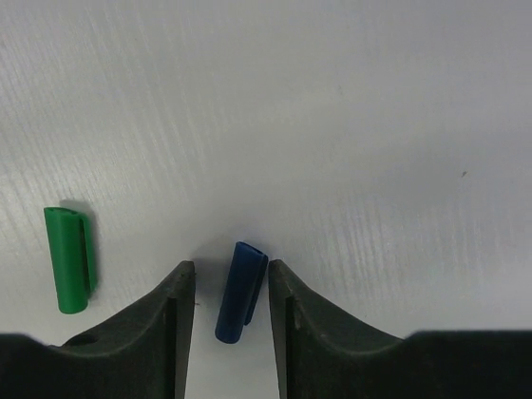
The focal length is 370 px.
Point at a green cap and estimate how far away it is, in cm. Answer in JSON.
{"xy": [69, 259], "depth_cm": 13.8}
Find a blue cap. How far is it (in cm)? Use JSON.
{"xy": [240, 292], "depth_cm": 14.7}
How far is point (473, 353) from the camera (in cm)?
3.4
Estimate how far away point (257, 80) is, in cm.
13.3
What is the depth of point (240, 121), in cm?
13.7
